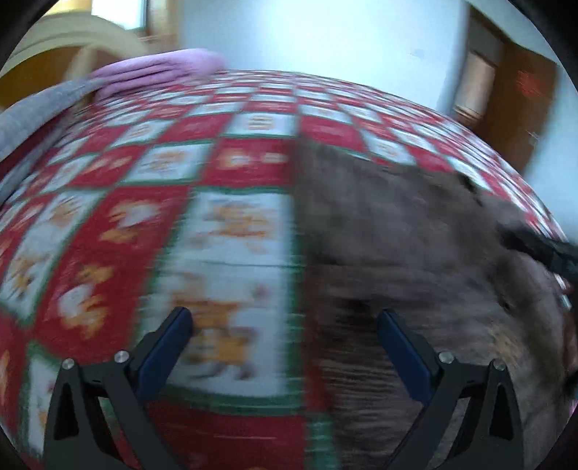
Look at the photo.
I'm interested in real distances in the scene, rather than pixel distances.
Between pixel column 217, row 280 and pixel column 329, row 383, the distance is 8.2 centimetres.
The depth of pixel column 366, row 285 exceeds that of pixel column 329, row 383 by 3.8 centimetres.
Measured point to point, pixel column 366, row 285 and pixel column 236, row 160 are 17.1 centimetres apart.
